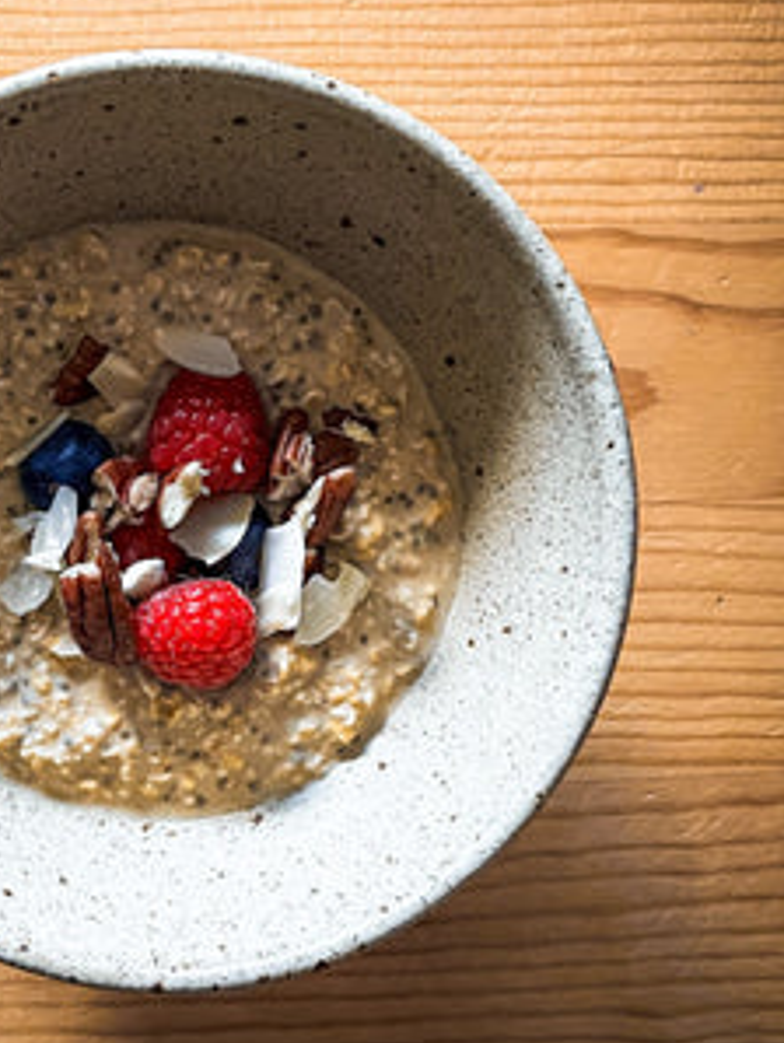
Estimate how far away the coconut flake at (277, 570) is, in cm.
29.3
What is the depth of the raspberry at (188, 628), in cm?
28.2
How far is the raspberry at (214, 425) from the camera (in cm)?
29.3
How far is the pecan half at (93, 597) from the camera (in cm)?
29.0
